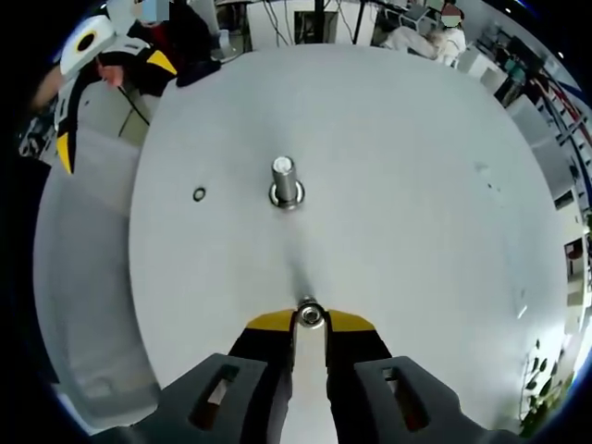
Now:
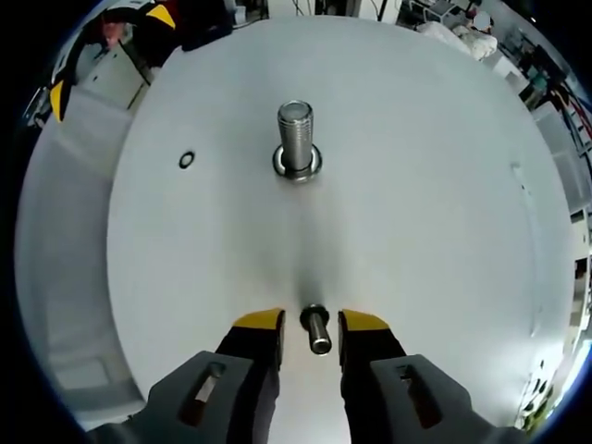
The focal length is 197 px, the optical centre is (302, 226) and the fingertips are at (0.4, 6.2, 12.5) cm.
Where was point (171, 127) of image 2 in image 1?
[179, 165]
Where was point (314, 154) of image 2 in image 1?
[299, 188]
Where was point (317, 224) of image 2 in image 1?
[305, 241]
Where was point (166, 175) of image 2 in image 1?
[181, 208]
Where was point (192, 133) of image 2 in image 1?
[200, 171]
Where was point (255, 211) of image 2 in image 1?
[258, 233]
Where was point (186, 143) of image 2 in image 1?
[195, 180]
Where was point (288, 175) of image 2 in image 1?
[280, 205]
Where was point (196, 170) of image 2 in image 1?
[206, 203]
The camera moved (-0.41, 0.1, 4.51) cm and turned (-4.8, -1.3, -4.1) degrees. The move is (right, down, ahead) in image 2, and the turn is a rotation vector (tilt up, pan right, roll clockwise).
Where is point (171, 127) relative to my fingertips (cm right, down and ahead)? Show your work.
In image 1: (179, 165)
Lens distortion: too large to triangulate
Estimated depth ~ 16.8 cm
Right of the camera ~ -15.1 cm
Down from the camera ~ -11.4 cm
Offset = (right, down, depth) - fingertips = (-15.1, -11.4, 16.8) - (0.4, 6.2, 12.5) = (-15.5, -17.6, 4.3) cm
Between the fingers? no
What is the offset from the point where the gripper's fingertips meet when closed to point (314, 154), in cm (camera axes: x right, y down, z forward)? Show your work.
In image 1: (299, 188)
Lens distortion: too large to triangulate
Estimated depth ~ 13.6 cm
Right of the camera ~ 0.9 cm
Down from the camera ~ -5.2 cm
Offset = (right, down, depth) - fingertips = (0.9, -5.2, 13.6) - (0.4, 6.2, 12.5) = (0.5, -11.4, 1.1) cm
Between the fingers? no
